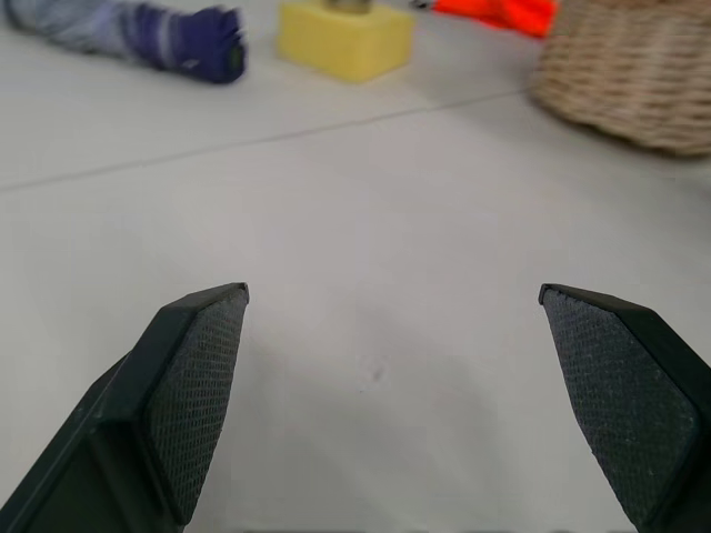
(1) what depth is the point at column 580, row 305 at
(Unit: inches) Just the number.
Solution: 3.4
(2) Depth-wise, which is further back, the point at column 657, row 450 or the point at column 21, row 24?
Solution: point at column 21, row 24
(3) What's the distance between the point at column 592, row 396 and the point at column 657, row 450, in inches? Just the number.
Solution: 0.7
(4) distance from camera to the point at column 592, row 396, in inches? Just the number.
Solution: 3.2
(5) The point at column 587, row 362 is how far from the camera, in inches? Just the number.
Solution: 3.3
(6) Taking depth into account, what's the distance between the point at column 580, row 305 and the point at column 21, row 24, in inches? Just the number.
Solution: 17.7
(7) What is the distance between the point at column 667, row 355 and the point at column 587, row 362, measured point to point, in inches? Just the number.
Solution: 0.8
